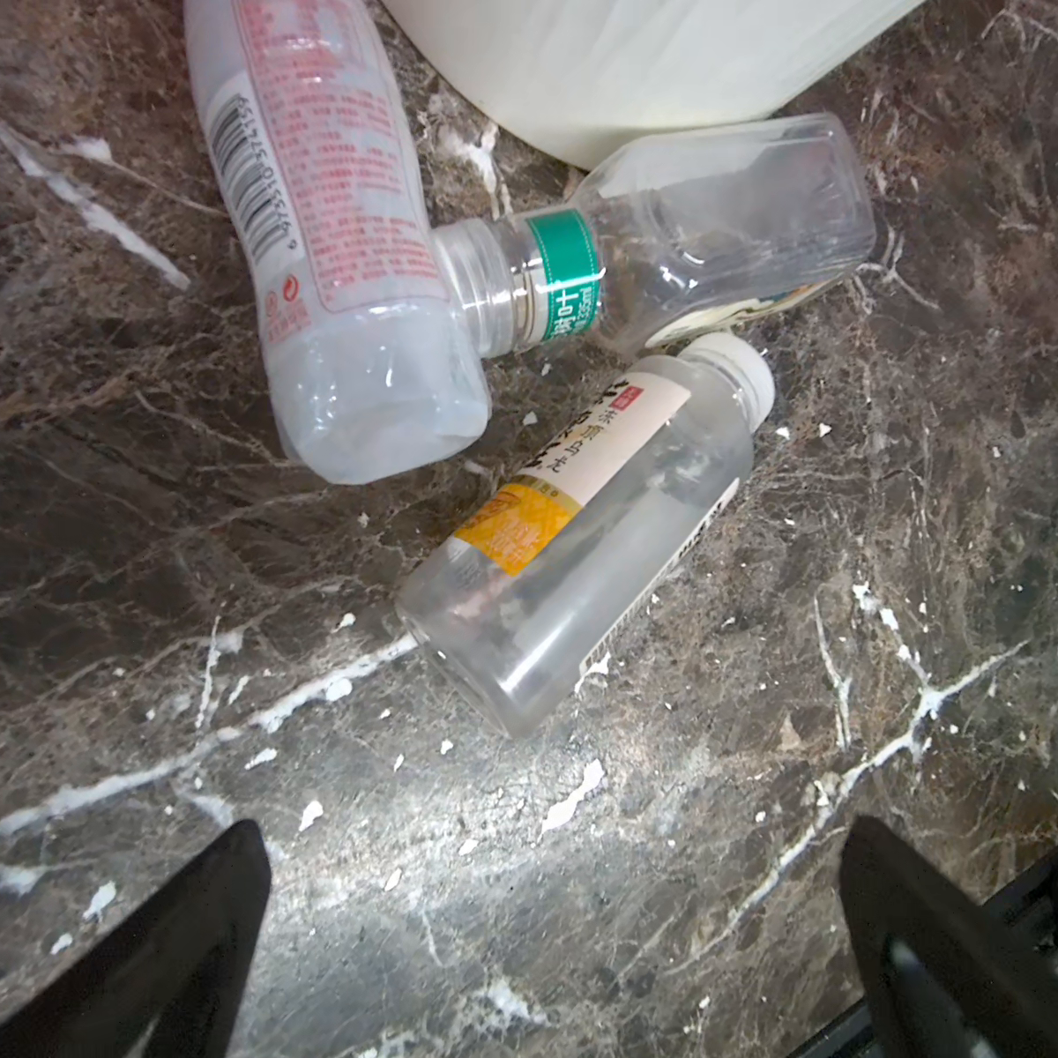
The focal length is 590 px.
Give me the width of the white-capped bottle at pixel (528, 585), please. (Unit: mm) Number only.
52
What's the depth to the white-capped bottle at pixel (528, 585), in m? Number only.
0.162
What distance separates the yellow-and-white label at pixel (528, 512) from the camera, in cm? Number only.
17.2
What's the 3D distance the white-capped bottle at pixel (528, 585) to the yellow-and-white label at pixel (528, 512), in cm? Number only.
2.1
